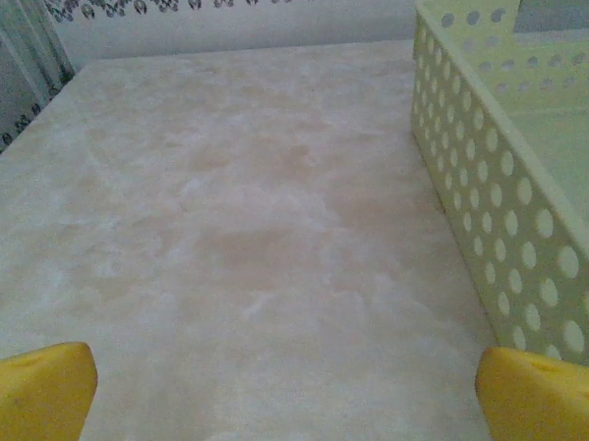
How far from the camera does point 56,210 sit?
24.9 centimetres

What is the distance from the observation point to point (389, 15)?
0.398m

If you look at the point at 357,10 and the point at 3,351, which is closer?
the point at 3,351

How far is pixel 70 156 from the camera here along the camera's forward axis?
0.958 ft

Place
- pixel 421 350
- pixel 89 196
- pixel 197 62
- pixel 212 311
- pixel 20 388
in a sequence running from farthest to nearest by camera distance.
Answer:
1. pixel 197 62
2. pixel 89 196
3. pixel 212 311
4. pixel 421 350
5. pixel 20 388

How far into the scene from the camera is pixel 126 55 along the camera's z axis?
437 mm

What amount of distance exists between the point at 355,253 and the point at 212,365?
0.091 meters

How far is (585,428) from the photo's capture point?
2.50 inches

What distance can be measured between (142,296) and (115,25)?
353 mm

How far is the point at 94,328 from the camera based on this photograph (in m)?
0.185

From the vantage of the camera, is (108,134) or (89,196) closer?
(89,196)

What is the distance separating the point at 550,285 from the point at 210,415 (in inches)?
5.15

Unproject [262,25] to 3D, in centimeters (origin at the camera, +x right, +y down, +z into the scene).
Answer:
(-3.4, -20.7, 40.9)

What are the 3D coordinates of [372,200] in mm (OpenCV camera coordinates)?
(46, -12, 234)

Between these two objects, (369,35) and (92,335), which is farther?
(369,35)

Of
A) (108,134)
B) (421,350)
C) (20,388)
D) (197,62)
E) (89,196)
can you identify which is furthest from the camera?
(197,62)

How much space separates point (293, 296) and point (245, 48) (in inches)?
13.09

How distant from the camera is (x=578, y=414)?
6.5cm

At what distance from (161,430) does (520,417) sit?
13.0 centimetres

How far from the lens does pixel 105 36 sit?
423mm

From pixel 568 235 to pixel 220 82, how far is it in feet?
1.043

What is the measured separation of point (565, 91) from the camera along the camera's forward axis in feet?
0.871

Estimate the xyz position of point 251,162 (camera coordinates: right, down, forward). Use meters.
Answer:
(-0.030, -0.040, 0.269)
